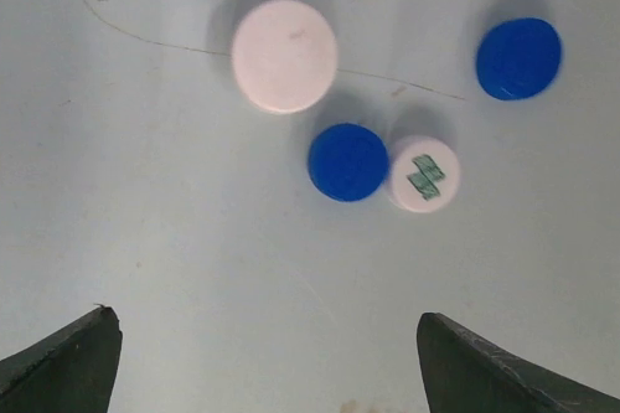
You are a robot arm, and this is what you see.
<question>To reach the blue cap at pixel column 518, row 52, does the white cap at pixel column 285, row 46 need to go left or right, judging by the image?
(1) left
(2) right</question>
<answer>(2) right</answer>
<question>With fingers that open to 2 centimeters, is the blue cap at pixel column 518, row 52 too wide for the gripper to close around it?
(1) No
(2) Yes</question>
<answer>(2) Yes</answer>
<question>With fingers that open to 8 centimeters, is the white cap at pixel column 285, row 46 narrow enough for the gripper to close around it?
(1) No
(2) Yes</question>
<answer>(2) Yes</answer>
